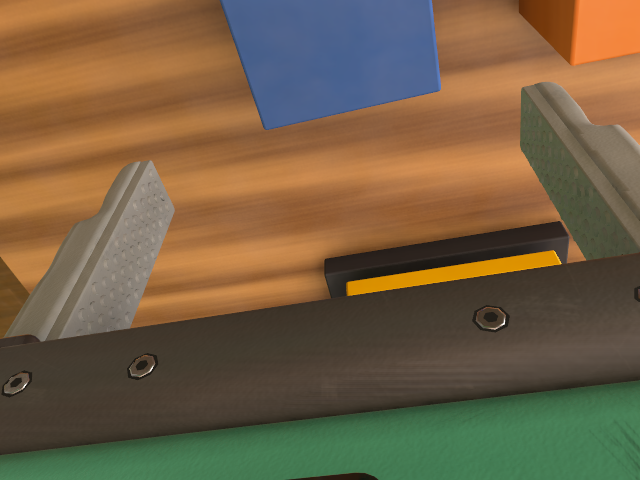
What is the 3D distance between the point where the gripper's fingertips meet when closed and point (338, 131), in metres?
0.231

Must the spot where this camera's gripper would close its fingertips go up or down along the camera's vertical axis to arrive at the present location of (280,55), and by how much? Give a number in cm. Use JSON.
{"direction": "up", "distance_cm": 6.7}

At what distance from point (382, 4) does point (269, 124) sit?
0.085 meters

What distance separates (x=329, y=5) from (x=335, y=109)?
0.053 meters

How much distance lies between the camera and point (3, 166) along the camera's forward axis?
0.408 m

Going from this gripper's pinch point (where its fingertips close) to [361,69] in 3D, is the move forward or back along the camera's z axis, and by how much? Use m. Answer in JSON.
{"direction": "forward", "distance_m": 0.110}

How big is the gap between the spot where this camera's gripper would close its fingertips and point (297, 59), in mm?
127

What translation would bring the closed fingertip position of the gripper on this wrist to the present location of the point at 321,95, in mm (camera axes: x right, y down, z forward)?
(-3, -50, 119)

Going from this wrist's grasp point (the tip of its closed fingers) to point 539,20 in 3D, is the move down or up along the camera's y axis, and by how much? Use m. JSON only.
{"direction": "up", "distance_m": 0.097}

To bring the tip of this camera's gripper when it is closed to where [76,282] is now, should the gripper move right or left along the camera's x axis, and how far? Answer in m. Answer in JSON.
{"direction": "left", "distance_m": 0.060}

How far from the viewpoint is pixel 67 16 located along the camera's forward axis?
338 millimetres

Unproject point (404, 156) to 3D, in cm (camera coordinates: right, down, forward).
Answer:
(6.4, -6.3, 40.0)

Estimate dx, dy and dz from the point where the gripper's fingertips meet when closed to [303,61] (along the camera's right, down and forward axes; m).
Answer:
(-0.013, -0.065, 0.108)

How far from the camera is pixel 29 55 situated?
1.161 feet

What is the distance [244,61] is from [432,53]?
0.314ft

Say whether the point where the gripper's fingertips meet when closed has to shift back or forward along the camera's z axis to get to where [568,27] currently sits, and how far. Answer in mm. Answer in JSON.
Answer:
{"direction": "forward", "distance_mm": 95}

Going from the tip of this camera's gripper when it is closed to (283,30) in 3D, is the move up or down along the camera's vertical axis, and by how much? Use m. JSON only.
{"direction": "up", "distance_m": 0.077}

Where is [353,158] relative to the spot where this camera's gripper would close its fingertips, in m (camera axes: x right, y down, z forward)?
(0.021, -0.035, 0.239)

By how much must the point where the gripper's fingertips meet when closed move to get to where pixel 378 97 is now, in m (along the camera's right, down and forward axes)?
(0.027, -0.049, 0.120)

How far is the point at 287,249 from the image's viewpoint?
45.8 cm
